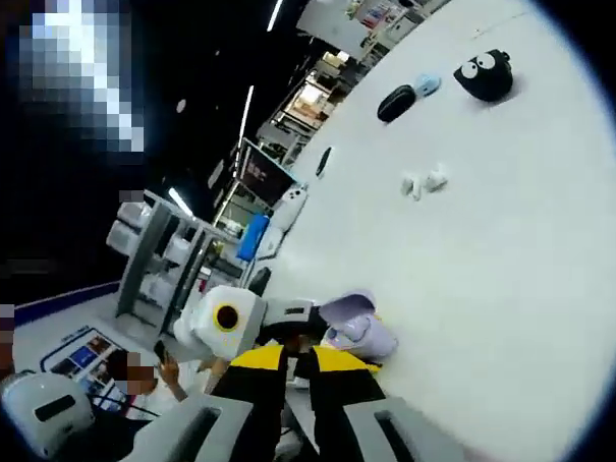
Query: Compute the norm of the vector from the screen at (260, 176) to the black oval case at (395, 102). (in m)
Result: about 0.6 m
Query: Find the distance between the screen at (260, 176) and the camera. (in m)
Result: about 0.8 m
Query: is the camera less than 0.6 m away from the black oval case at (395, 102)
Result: yes
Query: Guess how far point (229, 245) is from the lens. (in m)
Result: about 2.1 m
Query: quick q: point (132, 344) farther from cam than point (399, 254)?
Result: yes
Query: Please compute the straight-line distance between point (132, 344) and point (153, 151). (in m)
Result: about 2.5 m
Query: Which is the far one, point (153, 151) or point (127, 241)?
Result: point (153, 151)
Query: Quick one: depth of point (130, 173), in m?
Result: about 2.1 m
